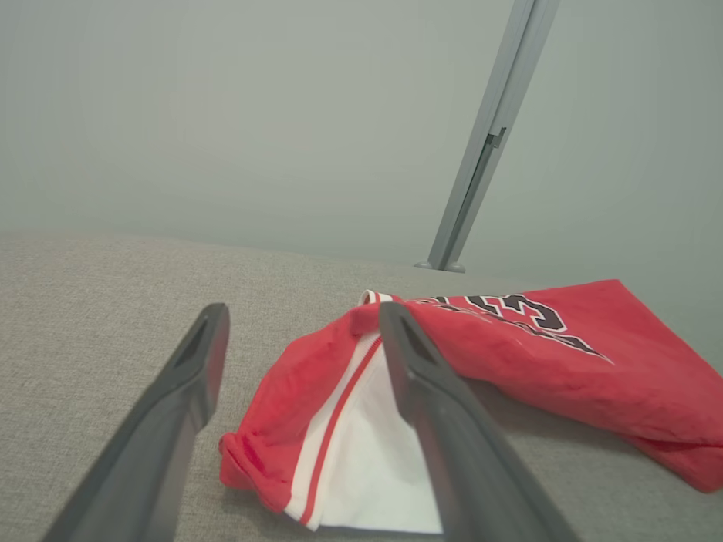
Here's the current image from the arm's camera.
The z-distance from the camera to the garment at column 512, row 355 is 20.5 centimetres.
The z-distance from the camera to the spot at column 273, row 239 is 69.3 centimetres.
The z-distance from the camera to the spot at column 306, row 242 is 70.6 centimetres.
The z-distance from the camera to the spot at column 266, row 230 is 68.3 centimetres.
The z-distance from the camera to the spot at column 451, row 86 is 63.4 centimetres.
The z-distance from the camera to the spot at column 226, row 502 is 16.0 centimetres.
